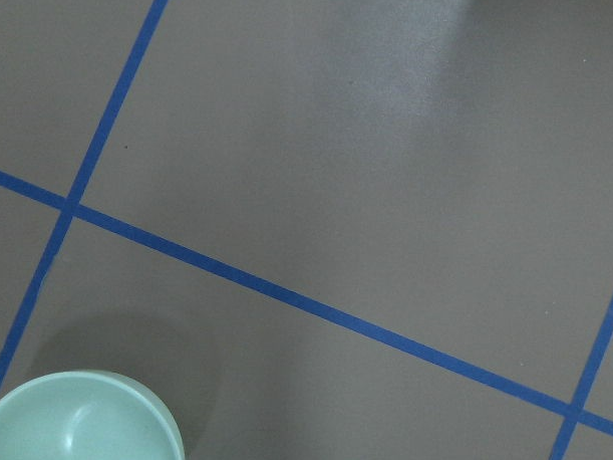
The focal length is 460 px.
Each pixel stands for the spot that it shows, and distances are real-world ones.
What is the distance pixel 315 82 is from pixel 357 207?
0.098 metres

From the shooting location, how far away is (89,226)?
0.344m

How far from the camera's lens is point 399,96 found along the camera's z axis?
34.5 cm

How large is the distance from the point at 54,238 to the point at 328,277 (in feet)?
0.671

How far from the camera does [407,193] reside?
1.126ft

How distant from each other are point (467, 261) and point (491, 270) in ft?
0.063

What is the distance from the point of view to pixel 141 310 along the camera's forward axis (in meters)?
0.343

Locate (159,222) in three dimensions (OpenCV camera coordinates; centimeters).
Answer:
(-10.9, -0.6, 34.4)

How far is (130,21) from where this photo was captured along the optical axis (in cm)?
34.7

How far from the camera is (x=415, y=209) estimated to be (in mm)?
343

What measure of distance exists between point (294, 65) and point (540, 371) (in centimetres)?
29.1

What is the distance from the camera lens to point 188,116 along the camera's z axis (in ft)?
1.134

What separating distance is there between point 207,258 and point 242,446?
0.460 feet

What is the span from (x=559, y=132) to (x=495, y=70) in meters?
0.066

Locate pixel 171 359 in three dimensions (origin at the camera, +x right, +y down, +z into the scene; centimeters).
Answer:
(-9.9, 9.5, 34.2)

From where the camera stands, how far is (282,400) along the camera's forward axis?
34.1 centimetres

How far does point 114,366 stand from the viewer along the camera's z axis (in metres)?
0.342

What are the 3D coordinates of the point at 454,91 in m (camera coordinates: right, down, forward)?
(0.111, -0.103, 0.345)
